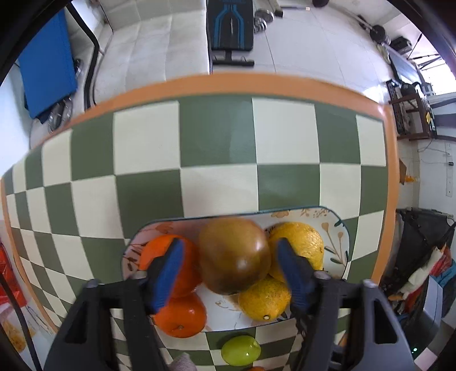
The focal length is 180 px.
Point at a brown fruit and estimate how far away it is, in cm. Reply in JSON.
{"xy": [235, 254], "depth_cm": 11.1}
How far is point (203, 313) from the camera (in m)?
0.154
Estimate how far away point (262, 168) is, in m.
0.181
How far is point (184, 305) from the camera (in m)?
0.147
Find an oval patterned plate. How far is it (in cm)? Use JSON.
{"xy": [225, 314], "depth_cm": 18.7}
